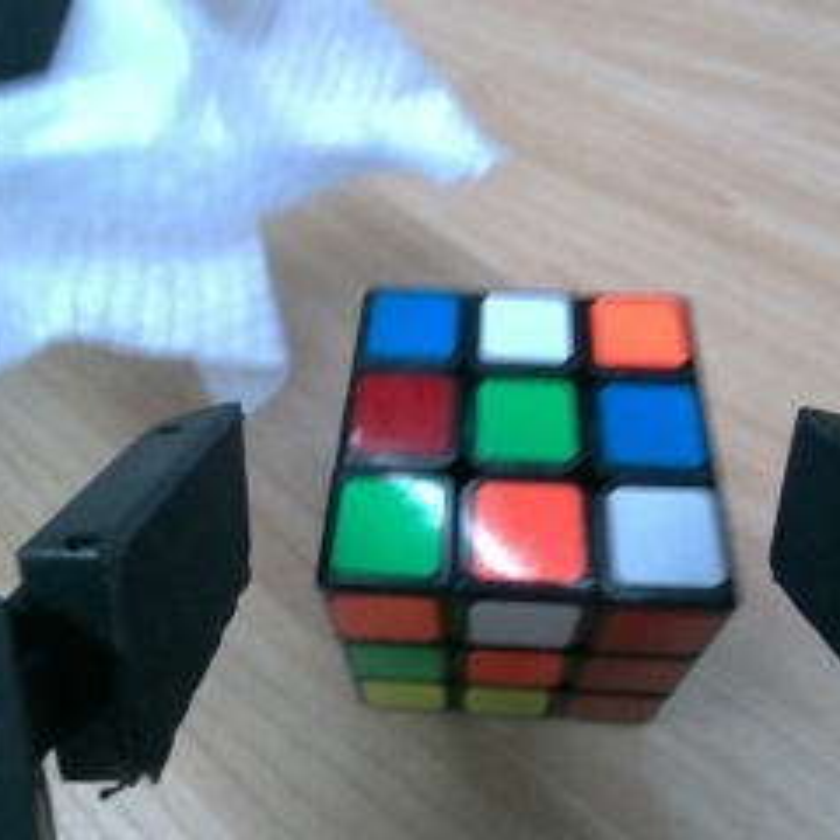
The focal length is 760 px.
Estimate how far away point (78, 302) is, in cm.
9.0
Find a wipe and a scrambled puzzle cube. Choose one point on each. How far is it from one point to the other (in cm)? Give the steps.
Wipe: at (12, 218), depth ≈ 9.2 cm
Scrambled puzzle cube: at (526, 586), depth ≈ 9.9 cm
Difference in the image plane ≈ 7.9 cm
Depth difference = 9.9 − 9.2 = 0.7 cm
Straight-line distance = √(difference in the image plane² + depth difference²) = √(7.9² + 0.7²) = 7.9 cm
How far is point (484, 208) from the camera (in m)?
0.23
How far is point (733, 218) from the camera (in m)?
0.23
